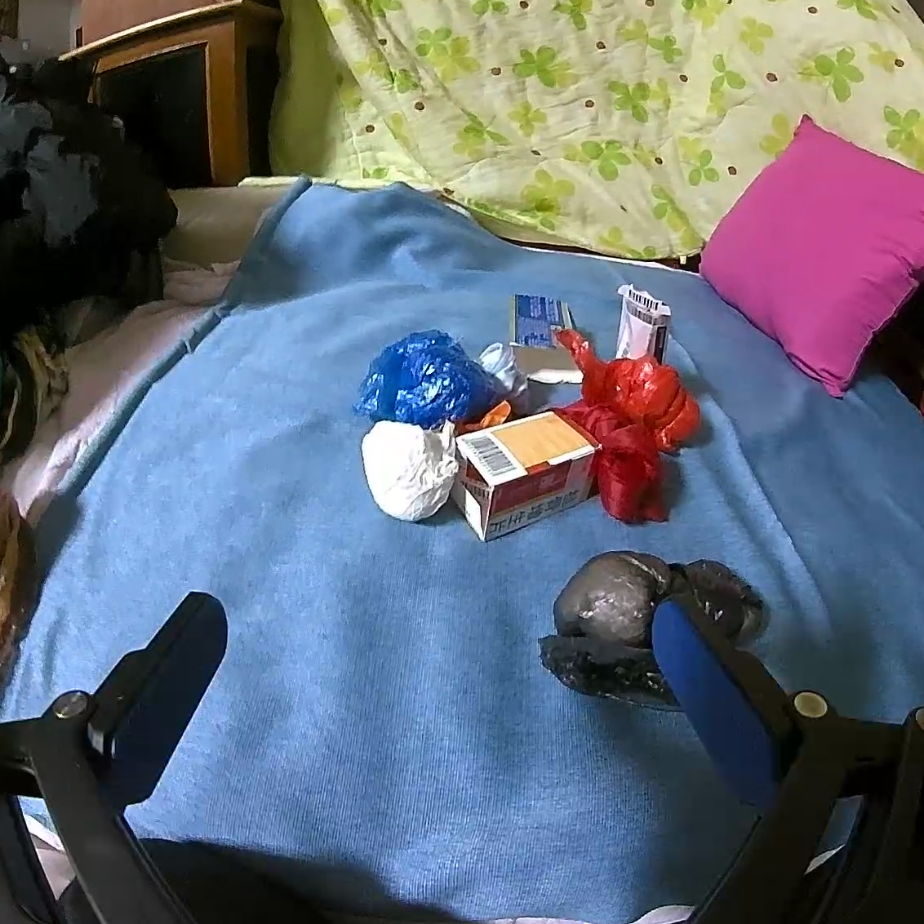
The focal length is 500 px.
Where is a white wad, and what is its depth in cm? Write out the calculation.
Position in the image: (410, 468)
Edge pixels: (409, 424), (409, 521)
Size in pixels = 521 - 424 = 97 px
Real size ≈ 5.4 cm
Depth = focal length * real size / size in pixels = 500 * 5.4 / 97 = 27.8 cm
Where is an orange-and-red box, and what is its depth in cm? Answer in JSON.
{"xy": [524, 468], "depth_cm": 27.1}
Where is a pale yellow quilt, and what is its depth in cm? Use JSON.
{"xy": [601, 56], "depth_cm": 72.8}
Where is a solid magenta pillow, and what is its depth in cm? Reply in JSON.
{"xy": [838, 252], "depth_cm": 42.7}
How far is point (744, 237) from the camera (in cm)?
57.7
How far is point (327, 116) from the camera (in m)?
0.850
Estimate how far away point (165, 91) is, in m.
0.664
